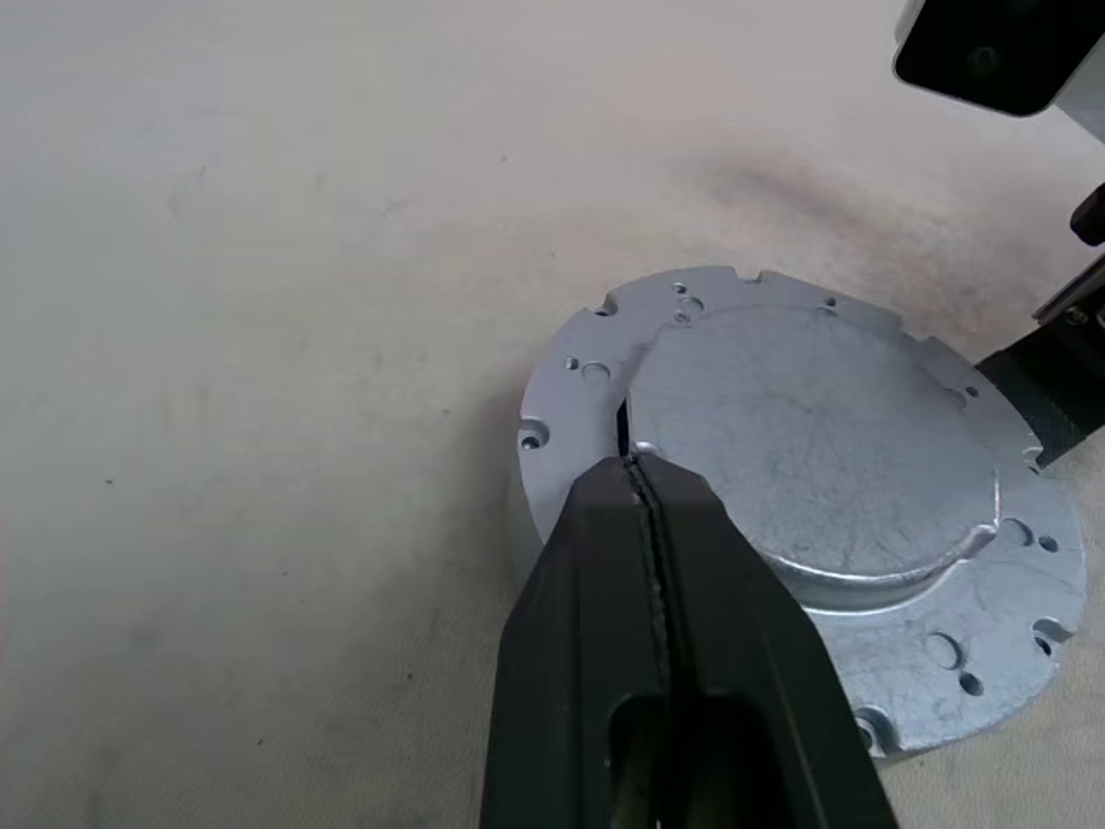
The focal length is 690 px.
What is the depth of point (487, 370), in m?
0.161
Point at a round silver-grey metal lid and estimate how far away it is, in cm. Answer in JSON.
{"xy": [869, 461], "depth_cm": 11.2}
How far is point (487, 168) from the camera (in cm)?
21.4
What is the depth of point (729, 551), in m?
0.068
